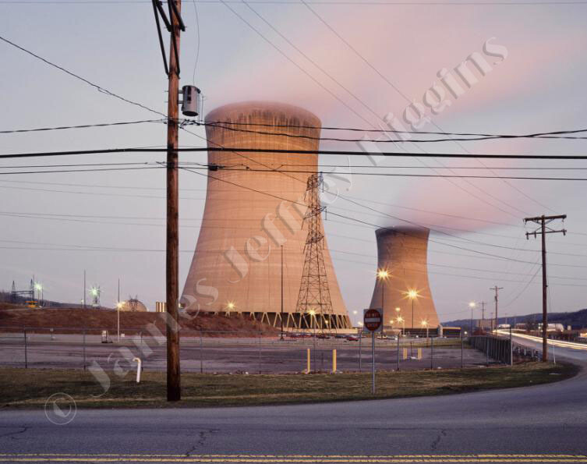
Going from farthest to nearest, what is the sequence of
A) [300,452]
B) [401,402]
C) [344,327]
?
[344,327] → [401,402] → [300,452]

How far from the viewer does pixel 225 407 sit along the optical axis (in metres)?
11.7

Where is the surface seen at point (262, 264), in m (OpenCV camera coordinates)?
(-3.40, 3.56, 59.39)

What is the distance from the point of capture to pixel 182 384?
1911cm

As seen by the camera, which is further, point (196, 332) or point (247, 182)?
point (196, 332)

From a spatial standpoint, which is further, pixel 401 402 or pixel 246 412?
pixel 401 402

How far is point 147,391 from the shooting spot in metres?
16.5

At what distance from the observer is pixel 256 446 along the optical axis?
22.9ft

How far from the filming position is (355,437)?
25.3 feet

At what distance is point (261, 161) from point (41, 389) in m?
35.8

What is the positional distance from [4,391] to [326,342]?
40699 millimetres

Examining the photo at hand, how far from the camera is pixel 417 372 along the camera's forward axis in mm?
24876

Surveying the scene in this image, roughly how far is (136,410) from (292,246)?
48.9 m

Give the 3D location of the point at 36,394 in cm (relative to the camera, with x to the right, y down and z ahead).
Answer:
(-773, 487, 1630)

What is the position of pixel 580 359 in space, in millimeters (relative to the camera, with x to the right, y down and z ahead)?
(18280, 8099, 35011)

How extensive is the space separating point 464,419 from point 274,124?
48.1 meters

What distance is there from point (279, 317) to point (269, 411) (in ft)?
199

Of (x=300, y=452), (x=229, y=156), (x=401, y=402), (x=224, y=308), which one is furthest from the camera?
(x=224, y=308)

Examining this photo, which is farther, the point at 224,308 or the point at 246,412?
the point at 224,308

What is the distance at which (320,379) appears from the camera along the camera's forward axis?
70.1 feet

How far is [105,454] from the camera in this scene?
21.4ft

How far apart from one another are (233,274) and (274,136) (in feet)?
49.2

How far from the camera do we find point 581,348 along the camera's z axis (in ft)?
172
